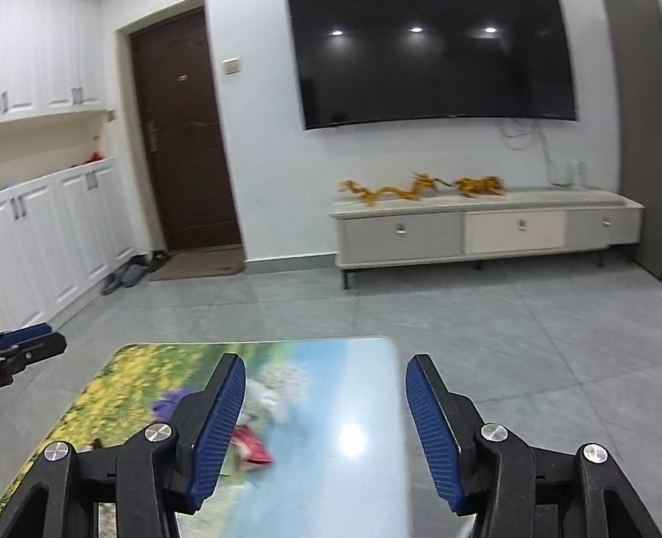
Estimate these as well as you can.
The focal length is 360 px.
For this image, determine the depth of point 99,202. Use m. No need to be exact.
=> 2.24m
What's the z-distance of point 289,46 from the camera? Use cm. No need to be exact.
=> 167cm
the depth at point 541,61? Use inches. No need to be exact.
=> 58in
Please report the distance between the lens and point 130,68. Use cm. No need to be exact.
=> 227cm
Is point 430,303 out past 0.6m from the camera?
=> Yes
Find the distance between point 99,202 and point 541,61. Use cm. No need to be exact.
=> 301cm
